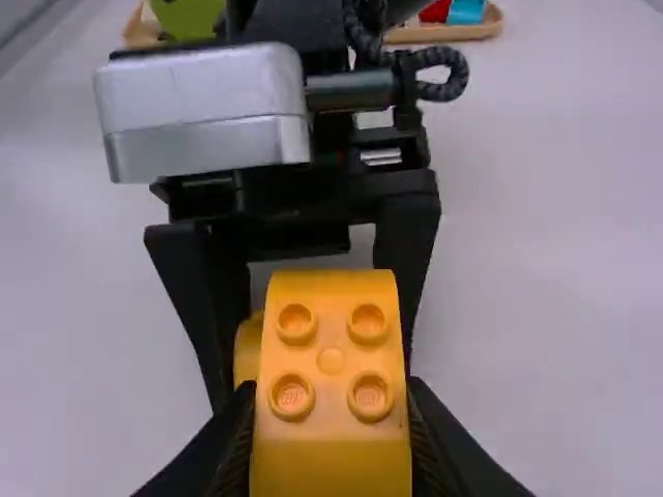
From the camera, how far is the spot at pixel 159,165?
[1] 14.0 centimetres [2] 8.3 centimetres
2
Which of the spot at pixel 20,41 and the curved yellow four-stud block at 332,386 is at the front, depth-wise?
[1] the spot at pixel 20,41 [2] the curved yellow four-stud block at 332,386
2
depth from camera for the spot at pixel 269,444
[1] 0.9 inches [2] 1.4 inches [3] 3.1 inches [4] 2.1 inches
3
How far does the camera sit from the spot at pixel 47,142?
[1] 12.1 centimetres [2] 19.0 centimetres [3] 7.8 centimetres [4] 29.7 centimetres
4
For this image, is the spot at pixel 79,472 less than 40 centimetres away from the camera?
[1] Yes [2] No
1
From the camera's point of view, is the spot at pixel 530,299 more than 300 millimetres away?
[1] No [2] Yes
1
